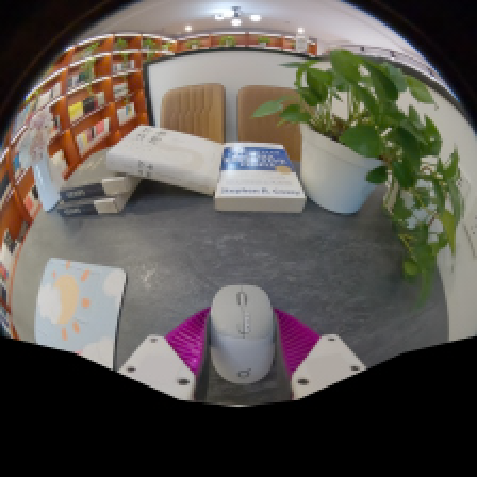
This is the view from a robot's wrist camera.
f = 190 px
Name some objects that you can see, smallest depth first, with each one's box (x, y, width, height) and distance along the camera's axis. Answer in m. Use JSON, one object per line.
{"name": "white flower vase", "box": [300, 124, 81, 91], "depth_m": 0.240}
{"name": "thick white book", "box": [106, 126, 118, 70], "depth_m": 0.271}
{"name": "black and white book", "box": [60, 151, 81, 51], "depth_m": 0.272}
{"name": "thick white book", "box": [215, 143, 92, 70], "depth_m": 0.303}
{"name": "brown leather chair", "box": [238, 85, 64, 77], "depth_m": 0.753}
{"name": "brown leather chair", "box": [160, 83, 66, 60], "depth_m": 0.905}

